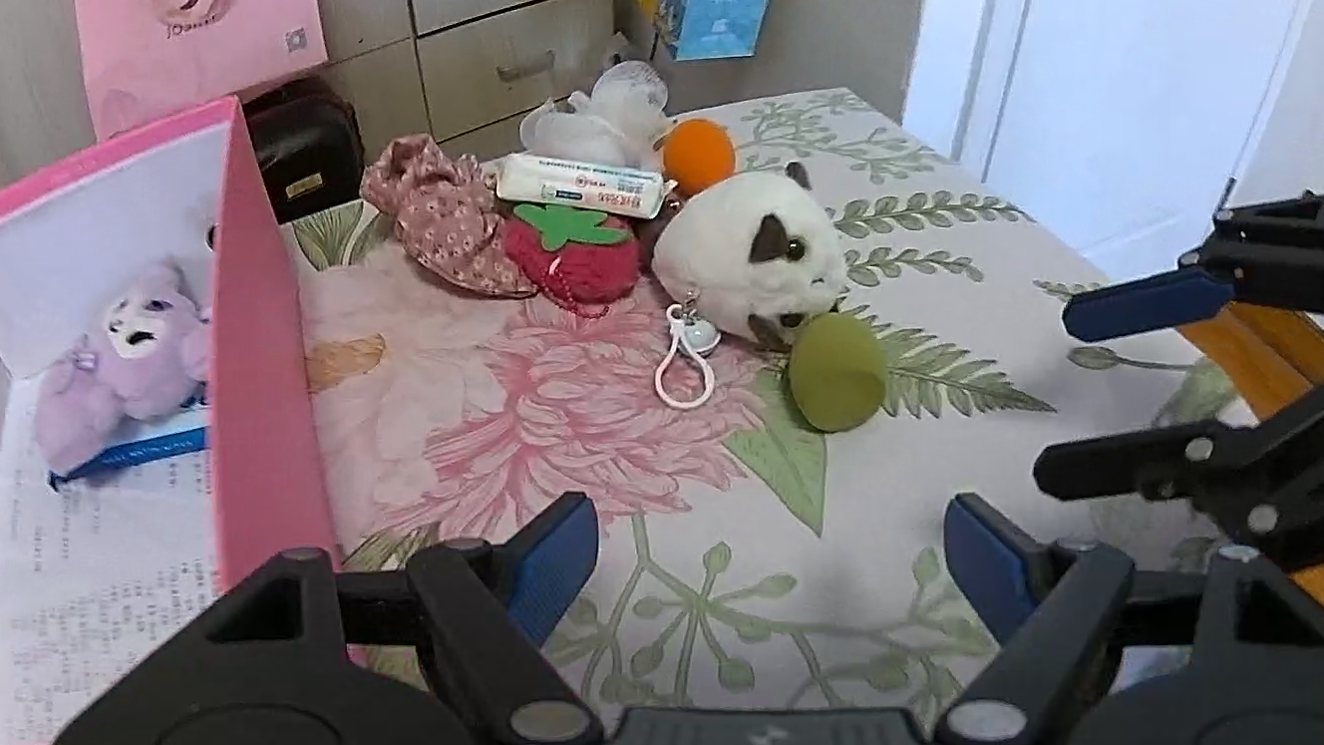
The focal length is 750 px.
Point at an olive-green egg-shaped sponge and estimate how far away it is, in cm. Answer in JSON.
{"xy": [834, 367], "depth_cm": 28.9}
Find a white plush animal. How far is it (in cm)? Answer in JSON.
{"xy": [757, 254], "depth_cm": 29.4}
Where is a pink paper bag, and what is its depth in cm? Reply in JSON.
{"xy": [192, 7], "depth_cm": 61.5}
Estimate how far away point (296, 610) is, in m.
0.075
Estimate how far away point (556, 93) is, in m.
1.204
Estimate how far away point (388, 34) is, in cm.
93.1
